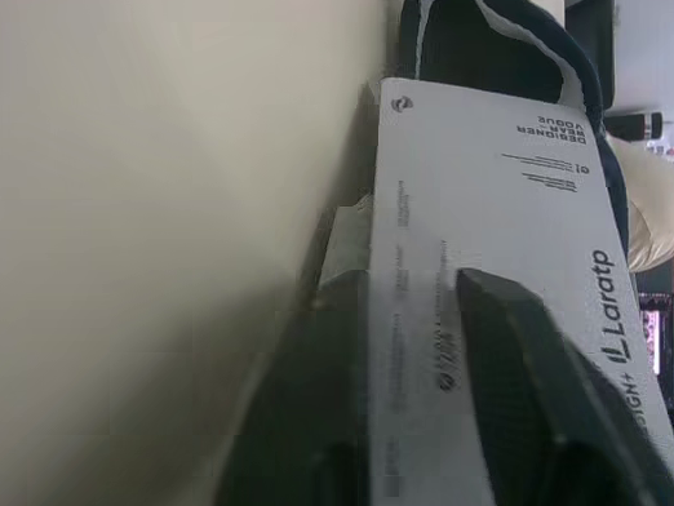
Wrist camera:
depth to the white paper tag seen at column 487, row 261 ... 0.113 meters
distance the spot at pixel column 413, row 203 to the spot at pixel column 470, row 239 ... 0.015 meters
farther from viewpoint the spot at pixel column 585, row 101 vs the spot at pixel column 470, row 239 ... the spot at pixel column 585, row 101
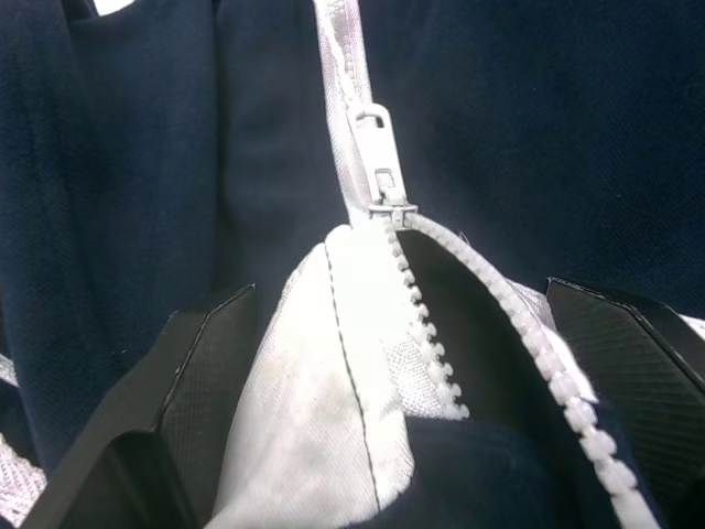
depth to the spot at pixel column 513, row 315 ... 0.074 meters
distance the spot at pixel column 513, row 315 to the slider seen at column 379, row 183 ... 0.043 meters
farther from viewpoint the spot at pixel column 184, row 110 vs the slider seen at column 379, row 183 ... the spot at pixel column 184, row 110
